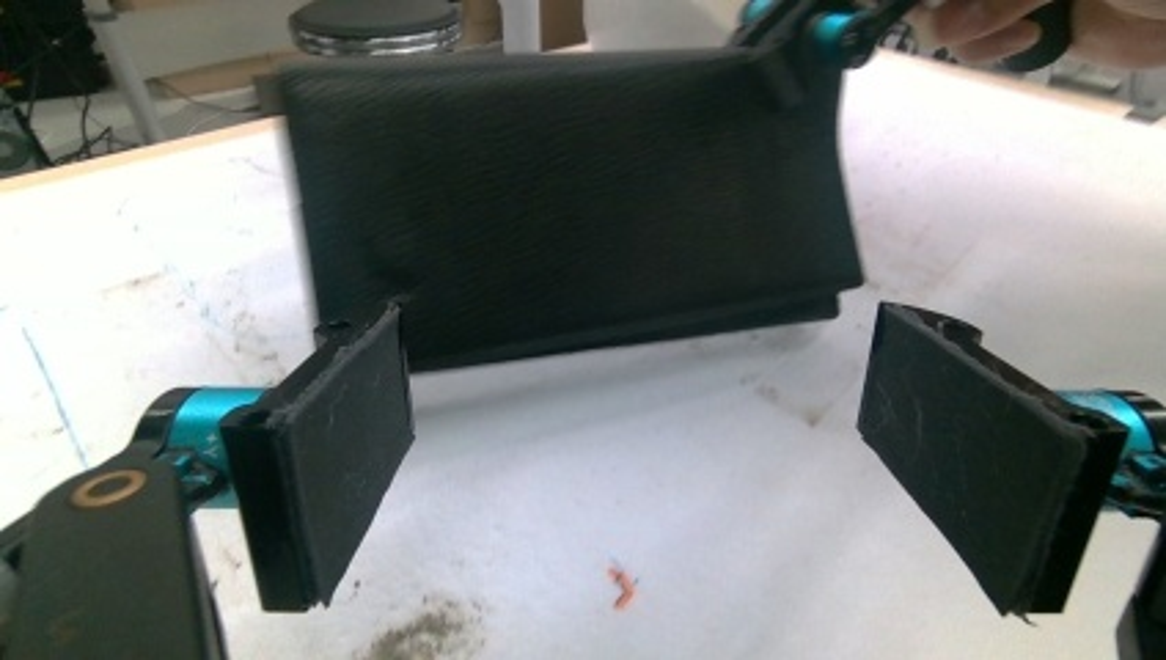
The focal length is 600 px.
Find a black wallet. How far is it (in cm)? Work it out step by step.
Position in the image: (584, 199)
Edges: (304, 222), (837, 167)
Size in pixels = √((837 − 304)² + (222 − 167)²) = 536 px
Actual size ≈ 18.3 cm
Distance = focal length × actual size ÷ size in pixels = 600 × 18.3 ÷ 536 = 20.5 cm
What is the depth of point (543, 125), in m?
0.186
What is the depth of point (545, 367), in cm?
22.5
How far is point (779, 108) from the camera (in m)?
0.206
